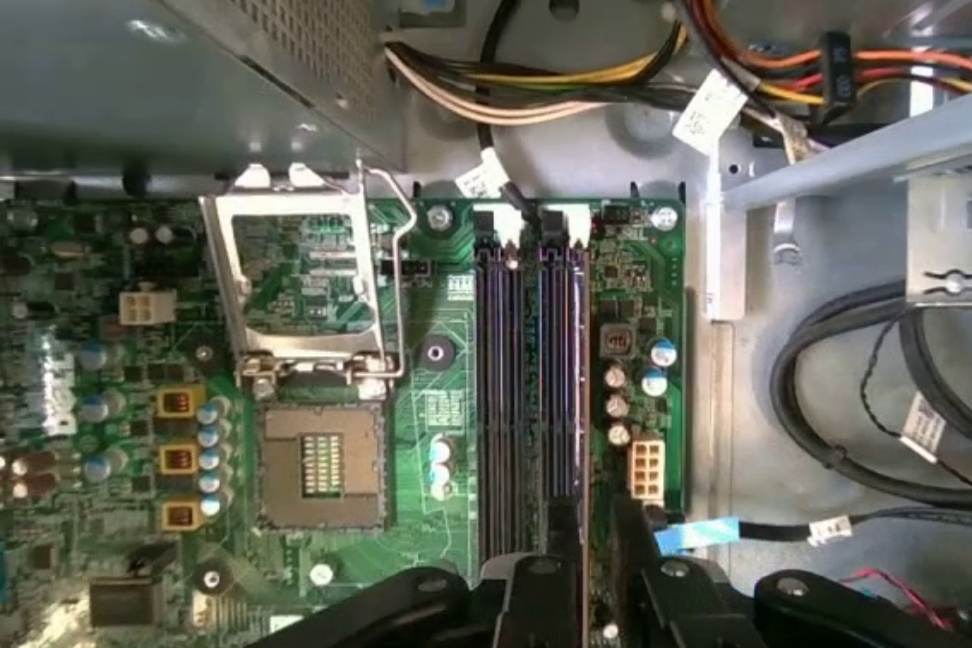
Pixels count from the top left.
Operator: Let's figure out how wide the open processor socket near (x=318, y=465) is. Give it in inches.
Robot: 1.5
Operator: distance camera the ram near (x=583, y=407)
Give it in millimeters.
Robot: 195
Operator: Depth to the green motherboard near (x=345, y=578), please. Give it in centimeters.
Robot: 22.2
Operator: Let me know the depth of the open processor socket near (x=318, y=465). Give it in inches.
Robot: 8.6
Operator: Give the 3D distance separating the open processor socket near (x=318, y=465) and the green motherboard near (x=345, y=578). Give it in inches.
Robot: 1.5
